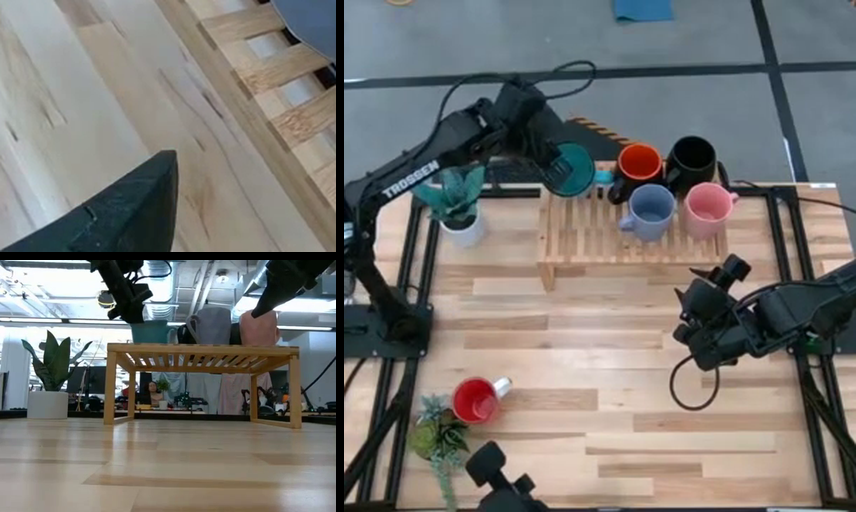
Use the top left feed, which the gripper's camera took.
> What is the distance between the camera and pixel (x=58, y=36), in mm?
380 mm.
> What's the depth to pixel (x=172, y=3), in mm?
206 mm.
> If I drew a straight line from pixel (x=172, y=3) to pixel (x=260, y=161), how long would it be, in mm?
226 mm.
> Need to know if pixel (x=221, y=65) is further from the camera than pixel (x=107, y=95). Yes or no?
No.
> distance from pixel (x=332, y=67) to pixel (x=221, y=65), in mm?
68 mm.
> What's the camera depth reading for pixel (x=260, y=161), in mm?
395 mm.
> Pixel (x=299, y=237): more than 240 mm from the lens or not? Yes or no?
Yes.
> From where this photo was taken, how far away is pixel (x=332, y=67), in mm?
220 mm.
